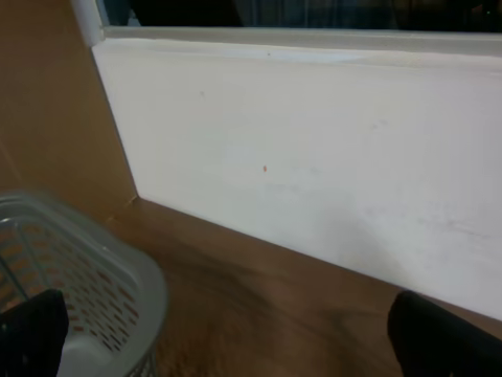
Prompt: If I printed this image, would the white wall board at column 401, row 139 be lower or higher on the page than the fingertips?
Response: higher

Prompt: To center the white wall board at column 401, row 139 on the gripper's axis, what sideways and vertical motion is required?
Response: right by 223 millimetres and down by 60 millimetres

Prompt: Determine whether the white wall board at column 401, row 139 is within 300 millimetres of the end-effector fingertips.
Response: no

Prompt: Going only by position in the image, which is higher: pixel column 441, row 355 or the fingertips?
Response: the fingertips

